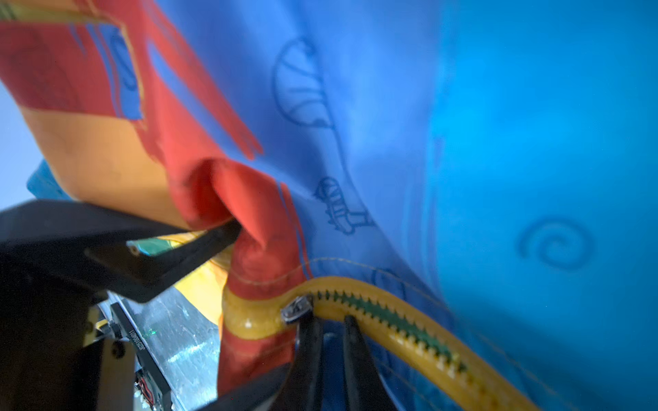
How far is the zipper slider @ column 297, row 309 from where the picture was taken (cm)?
roughly 9.5cm

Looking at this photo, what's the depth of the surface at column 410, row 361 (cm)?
roughly 7.7cm

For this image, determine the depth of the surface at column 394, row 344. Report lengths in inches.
roughly 3.1in

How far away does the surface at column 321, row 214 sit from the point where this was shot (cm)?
roughly 9.3cm

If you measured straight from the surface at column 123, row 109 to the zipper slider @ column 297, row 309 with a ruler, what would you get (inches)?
roughly 3.6in

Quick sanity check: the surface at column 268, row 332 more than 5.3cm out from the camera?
yes

